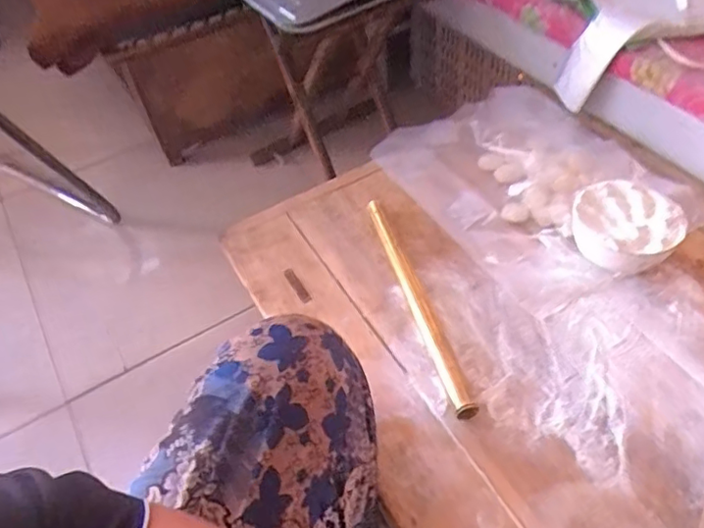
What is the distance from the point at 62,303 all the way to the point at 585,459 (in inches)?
39.07

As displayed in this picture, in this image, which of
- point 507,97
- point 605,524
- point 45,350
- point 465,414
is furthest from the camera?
point 45,350

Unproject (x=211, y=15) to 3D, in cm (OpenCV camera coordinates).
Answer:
(-26.0, -46.0, 110.1)

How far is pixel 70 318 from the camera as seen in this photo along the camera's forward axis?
1140 mm

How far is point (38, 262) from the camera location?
1192mm

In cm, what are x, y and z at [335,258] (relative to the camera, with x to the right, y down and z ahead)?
(-2.0, -0.7, 73.3)

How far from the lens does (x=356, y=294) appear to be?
0.697 metres

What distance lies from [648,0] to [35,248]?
116.7cm

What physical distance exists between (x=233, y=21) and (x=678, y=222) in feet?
2.929

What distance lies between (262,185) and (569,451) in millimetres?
925

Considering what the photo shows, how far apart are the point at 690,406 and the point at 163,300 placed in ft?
2.835

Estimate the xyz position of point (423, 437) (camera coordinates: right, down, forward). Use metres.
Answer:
(0.070, 0.169, 0.583)

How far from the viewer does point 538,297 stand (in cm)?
67.2

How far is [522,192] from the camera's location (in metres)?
0.771

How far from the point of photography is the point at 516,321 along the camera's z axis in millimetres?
659

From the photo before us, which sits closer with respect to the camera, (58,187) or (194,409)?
(194,409)

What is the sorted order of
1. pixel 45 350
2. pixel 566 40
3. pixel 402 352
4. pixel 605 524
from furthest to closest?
pixel 45 350
pixel 566 40
pixel 402 352
pixel 605 524

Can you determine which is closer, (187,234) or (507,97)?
(507,97)

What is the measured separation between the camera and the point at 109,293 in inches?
45.77

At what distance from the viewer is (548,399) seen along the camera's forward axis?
59.8 centimetres

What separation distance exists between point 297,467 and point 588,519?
286mm

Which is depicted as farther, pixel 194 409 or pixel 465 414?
pixel 465 414

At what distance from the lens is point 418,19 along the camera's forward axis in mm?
1219
